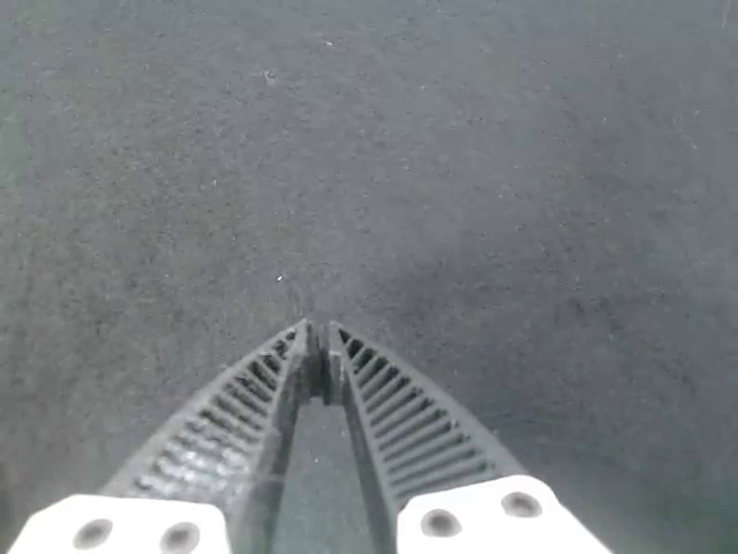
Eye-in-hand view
how far apart the spot at pixel <158, 450> and the spot at pixel <690, 323>
1. 0.027 m 2. 0.048 m 3. 0.087 m 4. 0.156 m
Answer: 4. 0.156 m
Answer this for the image: the spot at pixel <141, 115> closer to the camera than the spot at pixel <590, 476>?
1. Yes 2. No
Answer: 2. No
Find the depth of the spot at pixel <111, 371>.
1. 0.085 m 2. 0.181 m
Answer: 2. 0.181 m
i need the depth for the spot at pixel <690, 323>
1. 0.601 m 2. 0.313 m 3. 0.164 m
Answer: 3. 0.164 m
How far from the spot at pixel <221, 50> is the spot at pixel <590, 476>?
1. 0.205 m 2. 0.098 m 3. 0.047 m 4. 0.426 m
Answer: 1. 0.205 m
Work out how far the spot at pixel <34, 223> is from the spot at pixel <111, 371>.
1. 0.211 m 2. 0.145 m 3. 0.069 m 4. 0.100 m
Answer: 3. 0.069 m
the depth at the spot at pixel <221, 50>?
1. 0.401 m 2. 0.216 m
Answer: 2. 0.216 m
distance camera the spot at pixel <158, 450>
1. 0.088 m 2. 0.397 m 3. 0.187 m
Answer: 1. 0.088 m
